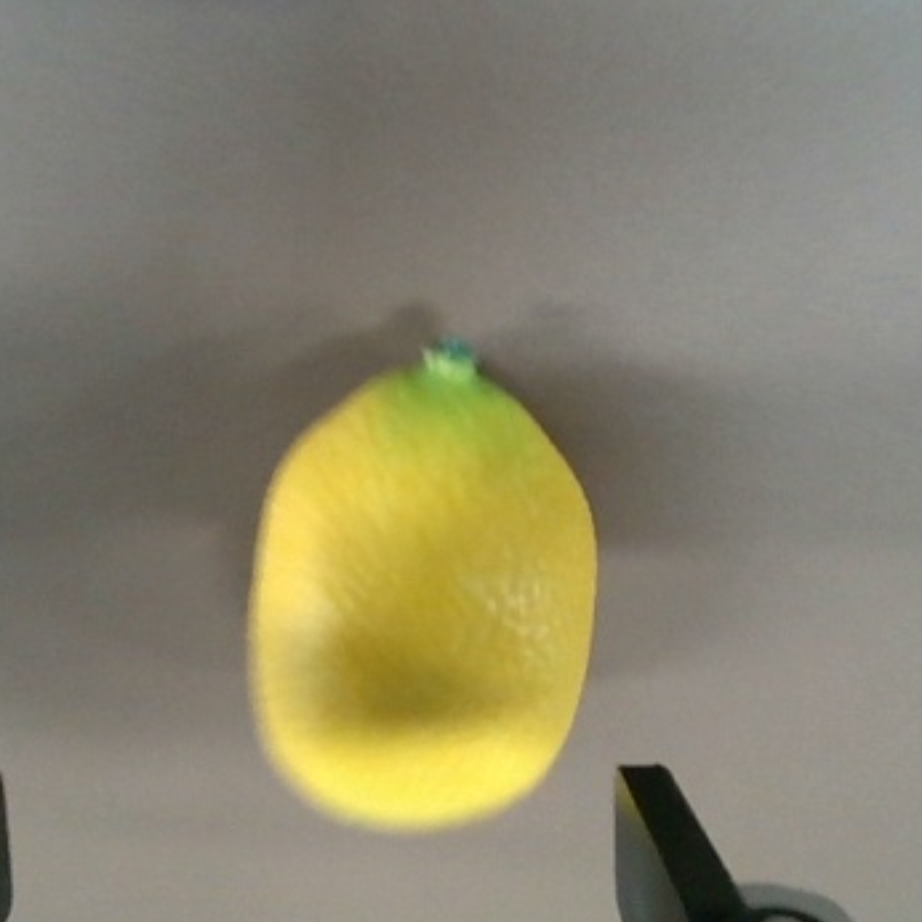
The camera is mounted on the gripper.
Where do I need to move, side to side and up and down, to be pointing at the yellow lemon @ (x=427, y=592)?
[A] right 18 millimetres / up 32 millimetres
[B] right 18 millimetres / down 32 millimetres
A
